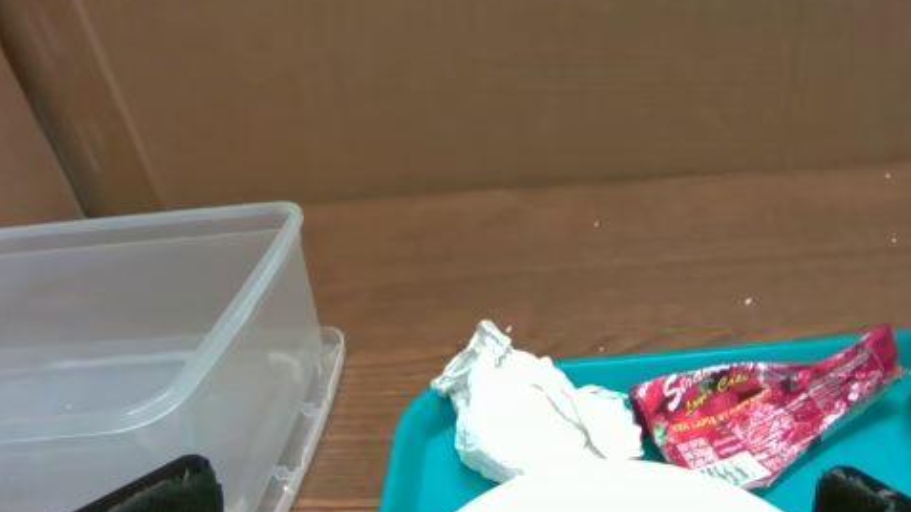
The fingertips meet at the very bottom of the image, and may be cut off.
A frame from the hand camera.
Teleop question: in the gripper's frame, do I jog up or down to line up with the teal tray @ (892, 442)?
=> Down
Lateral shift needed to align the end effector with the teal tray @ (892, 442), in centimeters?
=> Right by 18.2 centimeters
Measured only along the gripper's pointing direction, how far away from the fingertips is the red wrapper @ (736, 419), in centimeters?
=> Roughly 17.0 centimeters
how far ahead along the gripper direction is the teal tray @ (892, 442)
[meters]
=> Roughly 0.162 meters
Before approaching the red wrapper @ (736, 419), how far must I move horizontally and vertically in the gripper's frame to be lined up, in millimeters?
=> Right by 106 millimeters / down by 126 millimeters
